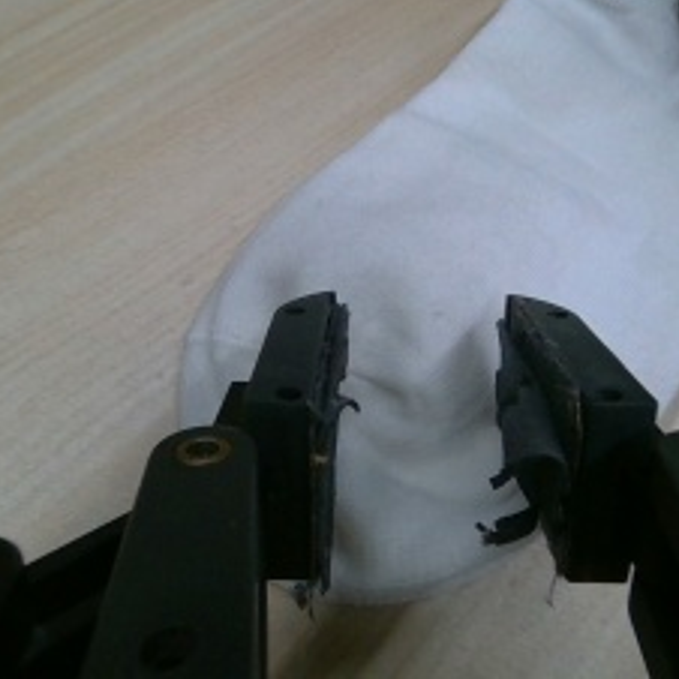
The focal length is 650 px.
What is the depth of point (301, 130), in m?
0.146
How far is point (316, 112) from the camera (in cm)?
15.0
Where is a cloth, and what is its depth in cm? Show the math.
Position in the image: (563, 181)
Edges: (396, 111), (667, 400)
Size in pixels = √((667 - 396)² + (400 - 111)²) = 396 px
True size ≈ 8.2 cm
Distance from the camera = focal length × true size / size in pixels = 650 × 8.2 / 396 = 13.5 cm
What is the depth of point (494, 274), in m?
0.121
